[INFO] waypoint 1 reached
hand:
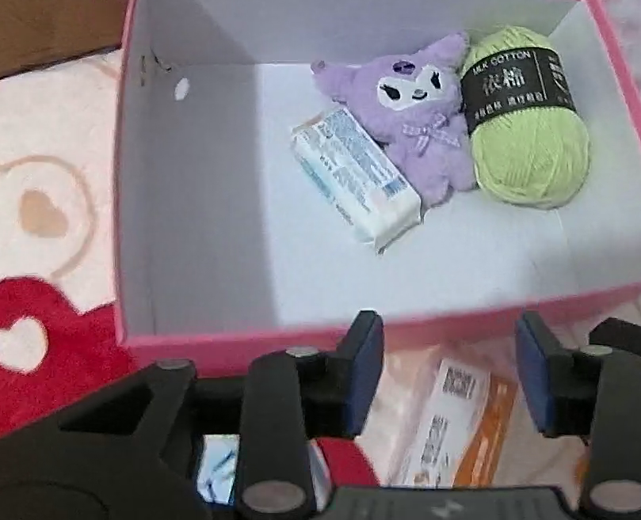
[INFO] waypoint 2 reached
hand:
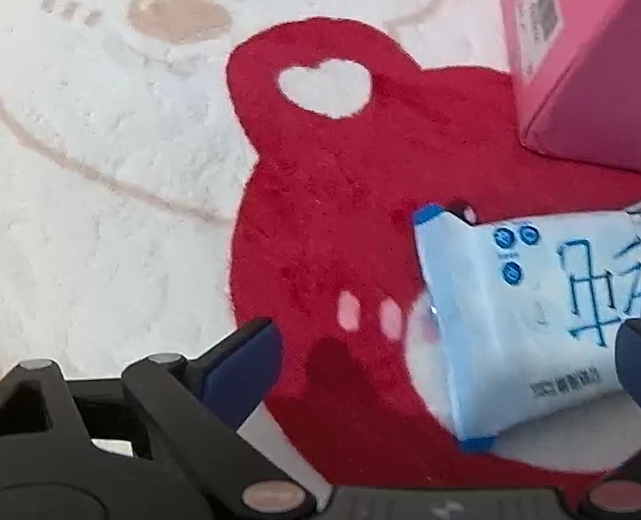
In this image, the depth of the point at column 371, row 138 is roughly 0.229m.
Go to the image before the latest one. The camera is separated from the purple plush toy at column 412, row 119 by 0.358m.
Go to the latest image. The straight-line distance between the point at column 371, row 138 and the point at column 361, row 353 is 0.086m.
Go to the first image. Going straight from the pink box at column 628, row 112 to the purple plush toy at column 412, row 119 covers 0.135m.
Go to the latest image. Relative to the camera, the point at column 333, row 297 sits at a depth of 0.202m.
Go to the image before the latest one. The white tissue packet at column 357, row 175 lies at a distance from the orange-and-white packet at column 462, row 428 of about 0.160m.
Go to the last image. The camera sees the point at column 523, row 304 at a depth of 0.184m.
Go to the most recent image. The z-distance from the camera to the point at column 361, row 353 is 0.195m.
